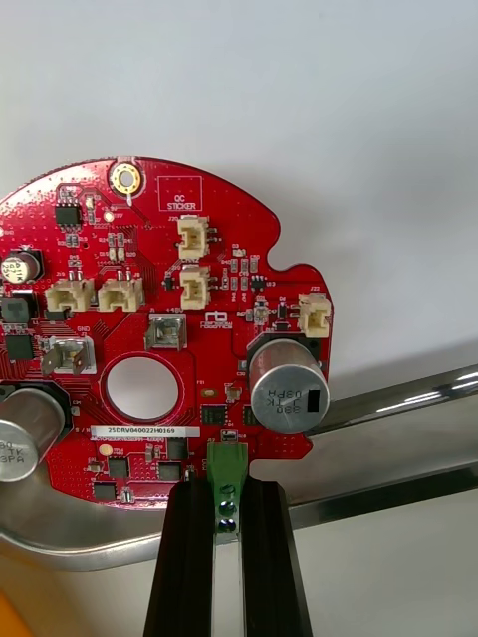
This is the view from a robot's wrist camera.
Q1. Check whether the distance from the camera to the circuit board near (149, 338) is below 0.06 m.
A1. No.

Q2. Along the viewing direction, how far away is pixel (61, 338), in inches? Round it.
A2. About 4 in.

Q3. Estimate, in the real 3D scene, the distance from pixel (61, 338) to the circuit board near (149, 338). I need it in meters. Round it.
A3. About 0.02 m.

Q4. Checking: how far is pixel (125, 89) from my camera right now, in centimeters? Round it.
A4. About 11 cm.

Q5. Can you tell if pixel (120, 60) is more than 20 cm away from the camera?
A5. No.

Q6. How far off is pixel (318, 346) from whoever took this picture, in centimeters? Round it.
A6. About 10 cm.

